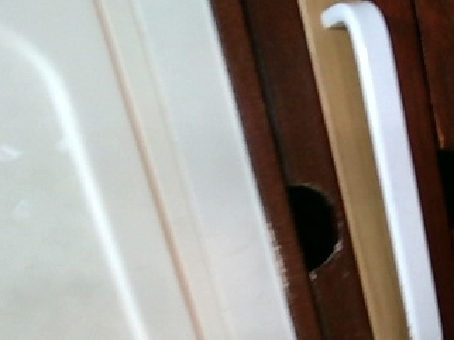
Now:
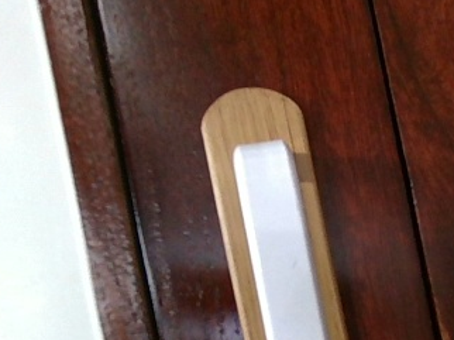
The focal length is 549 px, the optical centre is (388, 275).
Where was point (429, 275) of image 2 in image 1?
[432, 98]
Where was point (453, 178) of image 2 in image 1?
[445, 35]
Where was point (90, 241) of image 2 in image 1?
[228, 65]
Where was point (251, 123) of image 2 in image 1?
out of view
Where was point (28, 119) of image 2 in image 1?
out of view
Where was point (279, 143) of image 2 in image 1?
[372, 2]
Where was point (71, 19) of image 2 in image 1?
out of view
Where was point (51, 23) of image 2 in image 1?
out of view
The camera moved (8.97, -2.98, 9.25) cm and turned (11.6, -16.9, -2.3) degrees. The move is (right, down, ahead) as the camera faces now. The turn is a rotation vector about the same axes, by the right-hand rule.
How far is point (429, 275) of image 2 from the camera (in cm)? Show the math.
In image 1: (432, 98)
Lens distortion: small
With the camera's turn undone = (432, 98) rotated by (-11.6, 16.9, 2.3) degrees = (604, 213)
Disparity in x = 604 - 429 = 175 px
Pixels from centre = 604 - 388 = 216 px
Depth = (focal length * move right - pixels from centre * move ahead) / disparity = (549 * 8.97 - 216 * 9.25) / 175 = (4924.53 - 1998) / 175 = 2926.53 / 175 = 16.7 cm
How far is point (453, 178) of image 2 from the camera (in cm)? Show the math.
In image 1: (445, 35)
Lens distortion: small
With the camera's turn undone = (445, 35) rotated by (-11.6, 16.9, 2.3) degrees = (617, 151)
Disparity in x = 617 - 453 = 164 px
Pixels from centre = 617 - 388 = 229 px
Depth = (focal length * move right - pixels from centre * move ahead) / disparity = (549 * 8.97 - 229 * 9.25) / 164 = (4924.53 - 2118.25) / 164 = 2806.28 / 164 = 17.1 cm
